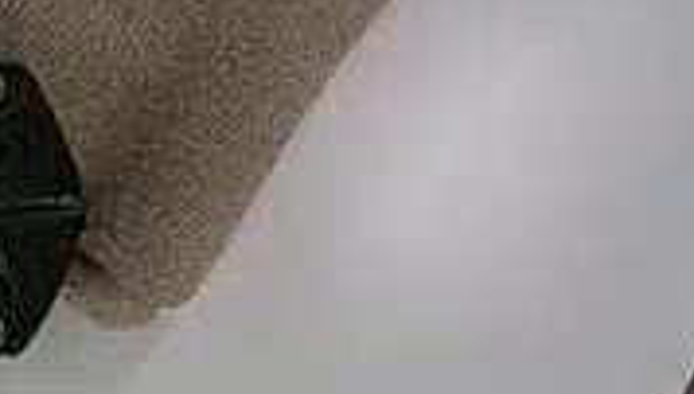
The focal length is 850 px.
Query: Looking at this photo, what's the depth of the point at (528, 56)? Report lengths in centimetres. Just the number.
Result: 33.6
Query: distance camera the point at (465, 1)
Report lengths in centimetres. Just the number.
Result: 31.3
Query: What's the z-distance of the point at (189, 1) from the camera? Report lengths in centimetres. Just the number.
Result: 22.0
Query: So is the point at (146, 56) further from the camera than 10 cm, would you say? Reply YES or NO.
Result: YES
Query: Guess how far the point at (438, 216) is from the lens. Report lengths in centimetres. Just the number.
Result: 31.2
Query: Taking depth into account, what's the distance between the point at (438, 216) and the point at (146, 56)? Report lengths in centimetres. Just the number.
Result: 13.6
